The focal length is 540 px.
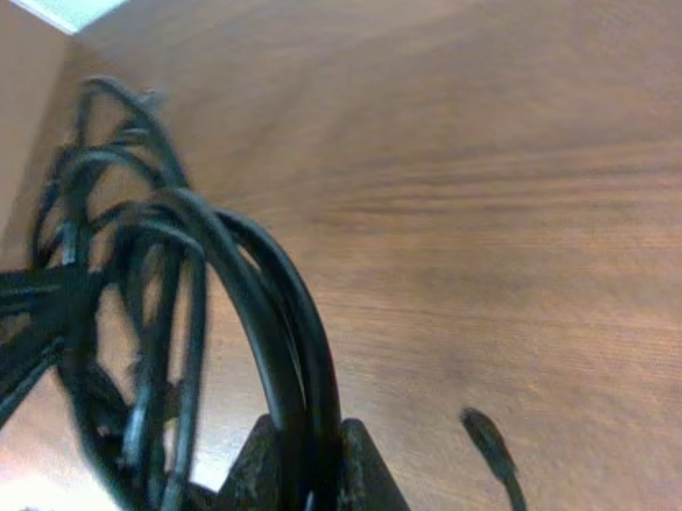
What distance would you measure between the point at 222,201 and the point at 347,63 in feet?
0.581

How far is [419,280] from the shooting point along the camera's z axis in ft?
1.173

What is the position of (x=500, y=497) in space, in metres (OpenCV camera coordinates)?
(0.085, 0.129, 0.288)

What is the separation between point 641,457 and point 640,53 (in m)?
0.223

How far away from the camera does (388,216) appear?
1.282ft

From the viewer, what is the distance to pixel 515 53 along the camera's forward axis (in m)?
0.366

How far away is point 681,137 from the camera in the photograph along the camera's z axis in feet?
0.941

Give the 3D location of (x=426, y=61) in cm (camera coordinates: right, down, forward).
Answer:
(6.6, -15.0, 41.3)

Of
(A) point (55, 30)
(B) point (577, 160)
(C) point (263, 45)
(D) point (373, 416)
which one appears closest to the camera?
(B) point (577, 160)

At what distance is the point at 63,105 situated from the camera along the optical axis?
886mm

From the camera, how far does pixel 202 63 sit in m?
0.631

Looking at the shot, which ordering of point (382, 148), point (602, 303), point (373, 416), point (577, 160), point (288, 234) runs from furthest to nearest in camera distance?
1. point (288, 234)
2. point (382, 148)
3. point (373, 416)
4. point (577, 160)
5. point (602, 303)

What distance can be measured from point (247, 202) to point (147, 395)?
0.349 metres

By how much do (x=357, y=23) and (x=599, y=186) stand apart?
0.275 metres

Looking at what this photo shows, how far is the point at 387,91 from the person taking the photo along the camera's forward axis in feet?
1.410

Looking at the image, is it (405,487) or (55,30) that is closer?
(405,487)

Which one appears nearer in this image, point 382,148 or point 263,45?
point 382,148

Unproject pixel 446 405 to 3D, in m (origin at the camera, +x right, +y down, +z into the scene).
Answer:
(0.062, 0.089, 0.321)

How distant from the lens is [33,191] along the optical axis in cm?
84.8

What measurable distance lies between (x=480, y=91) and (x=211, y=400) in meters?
0.323

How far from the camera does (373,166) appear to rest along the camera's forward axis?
41.4 centimetres

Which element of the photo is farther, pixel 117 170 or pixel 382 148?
pixel 117 170

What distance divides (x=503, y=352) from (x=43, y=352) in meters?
0.235
